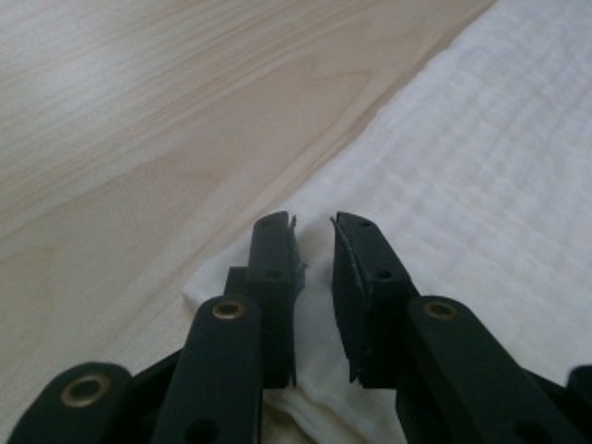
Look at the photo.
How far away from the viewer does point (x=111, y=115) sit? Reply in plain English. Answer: The camera's distance to point (x=111, y=115) comes out to 0.140m.
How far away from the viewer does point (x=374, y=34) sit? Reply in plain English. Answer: The camera's distance to point (x=374, y=34) comes out to 0.183m.
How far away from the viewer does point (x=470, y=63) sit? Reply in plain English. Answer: The camera's distance to point (x=470, y=63) comes out to 0.178m.
